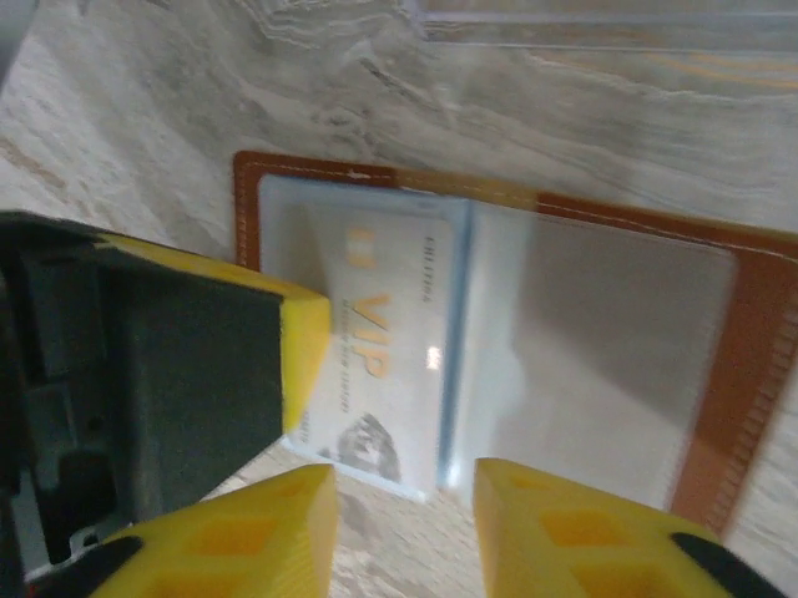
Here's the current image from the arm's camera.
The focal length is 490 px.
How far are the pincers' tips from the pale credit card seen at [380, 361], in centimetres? 5.7cm away.
